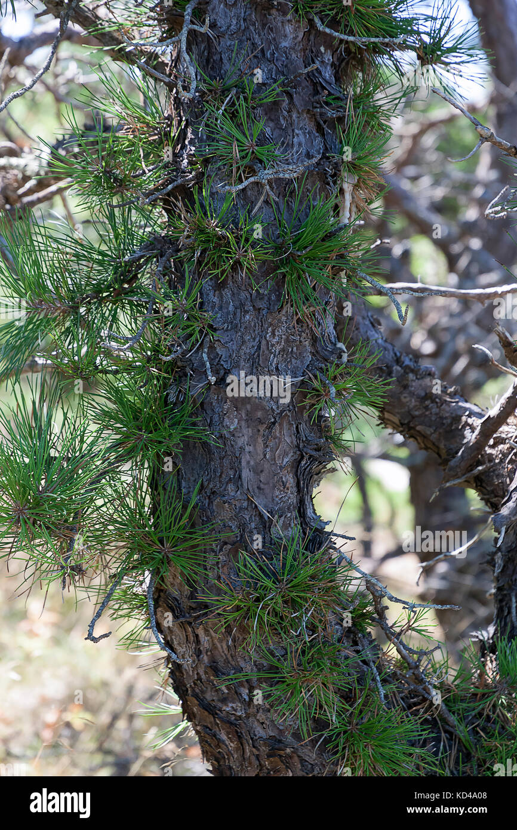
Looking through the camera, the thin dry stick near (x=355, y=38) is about 1145 mm away.
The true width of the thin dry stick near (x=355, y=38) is 7 mm.
